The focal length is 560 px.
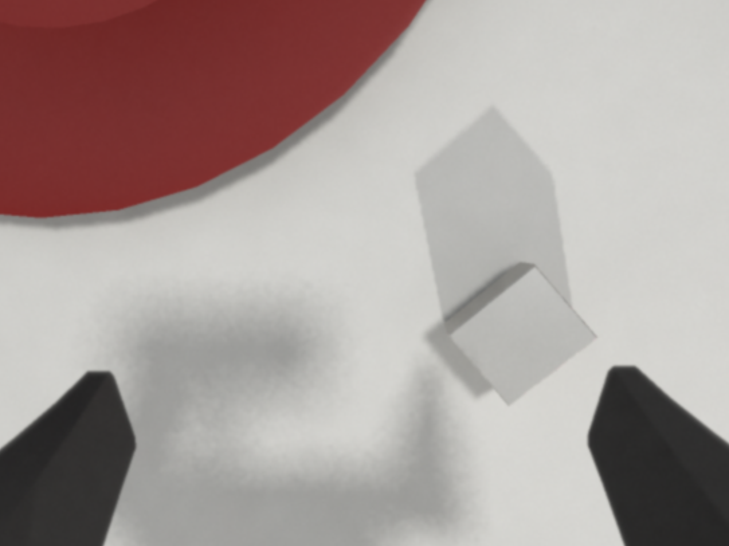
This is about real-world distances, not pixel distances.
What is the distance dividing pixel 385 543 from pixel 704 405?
97 mm

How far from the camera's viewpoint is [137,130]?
15.1 centimetres

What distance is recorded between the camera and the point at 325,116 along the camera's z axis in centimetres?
15.9

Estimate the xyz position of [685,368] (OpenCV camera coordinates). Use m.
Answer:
(0.087, 0.026, 0.154)

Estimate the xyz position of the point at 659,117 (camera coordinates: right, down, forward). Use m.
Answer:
(0.078, -0.041, 0.151)

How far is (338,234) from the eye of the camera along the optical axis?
0.526ft

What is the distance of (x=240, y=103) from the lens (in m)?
0.147

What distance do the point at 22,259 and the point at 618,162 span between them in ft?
0.582

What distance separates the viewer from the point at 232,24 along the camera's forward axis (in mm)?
150

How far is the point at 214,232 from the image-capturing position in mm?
164

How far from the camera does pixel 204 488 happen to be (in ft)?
0.551

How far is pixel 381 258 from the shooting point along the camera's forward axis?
0.160m

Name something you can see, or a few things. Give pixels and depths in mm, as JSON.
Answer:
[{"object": "block", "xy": [518, 332], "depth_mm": 137}]

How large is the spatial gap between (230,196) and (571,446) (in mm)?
120

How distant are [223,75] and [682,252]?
13.2 centimetres
